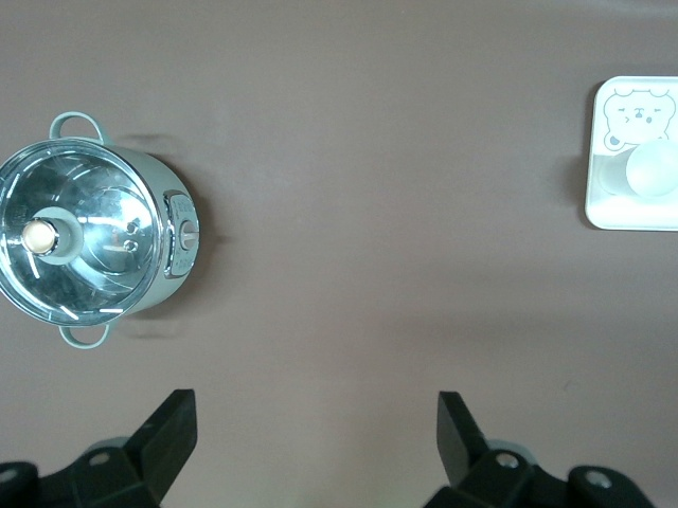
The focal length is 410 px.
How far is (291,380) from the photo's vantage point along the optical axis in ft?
2.19

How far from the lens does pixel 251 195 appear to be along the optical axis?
0.64 meters

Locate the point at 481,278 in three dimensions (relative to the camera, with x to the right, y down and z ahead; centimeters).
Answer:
(21.6, 3.1, 63.7)

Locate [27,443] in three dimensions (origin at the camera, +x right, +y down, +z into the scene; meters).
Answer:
(-0.543, 0.319, 0.702)

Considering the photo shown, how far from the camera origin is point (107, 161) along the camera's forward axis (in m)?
0.53

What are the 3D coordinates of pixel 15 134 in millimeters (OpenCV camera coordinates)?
(-520, -197, 648)

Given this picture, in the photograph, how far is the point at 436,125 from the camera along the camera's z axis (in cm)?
61.6

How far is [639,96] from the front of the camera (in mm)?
596

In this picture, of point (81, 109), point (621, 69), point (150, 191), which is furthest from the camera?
point (81, 109)

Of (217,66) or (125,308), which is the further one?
(217,66)

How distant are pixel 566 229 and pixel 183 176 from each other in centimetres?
59.7

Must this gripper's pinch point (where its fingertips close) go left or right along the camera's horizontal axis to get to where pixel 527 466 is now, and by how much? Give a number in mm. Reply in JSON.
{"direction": "right", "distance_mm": 58}

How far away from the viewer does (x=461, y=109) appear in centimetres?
61.2

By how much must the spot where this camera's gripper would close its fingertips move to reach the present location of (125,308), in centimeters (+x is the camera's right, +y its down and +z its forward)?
(-27.2, 0.3, 36.7)

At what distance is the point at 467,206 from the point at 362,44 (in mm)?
290

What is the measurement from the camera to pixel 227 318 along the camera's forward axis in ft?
2.18

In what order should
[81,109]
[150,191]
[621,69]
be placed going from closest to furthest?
1. [150,191]
2. [621,69]
3. [81,109]

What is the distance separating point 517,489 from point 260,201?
1.932 ft

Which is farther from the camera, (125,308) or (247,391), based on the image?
(247,391)

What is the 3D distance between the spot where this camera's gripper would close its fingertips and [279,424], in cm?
56.4

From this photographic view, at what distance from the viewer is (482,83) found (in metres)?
0.61

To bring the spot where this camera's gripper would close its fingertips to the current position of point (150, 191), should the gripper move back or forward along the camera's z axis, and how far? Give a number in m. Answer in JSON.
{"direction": "forward", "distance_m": 0.352}

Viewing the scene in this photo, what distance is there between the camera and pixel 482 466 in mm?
108

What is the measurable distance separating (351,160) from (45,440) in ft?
2.31

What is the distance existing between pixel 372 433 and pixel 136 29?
73.7cm

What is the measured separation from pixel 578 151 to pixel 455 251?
0.24m
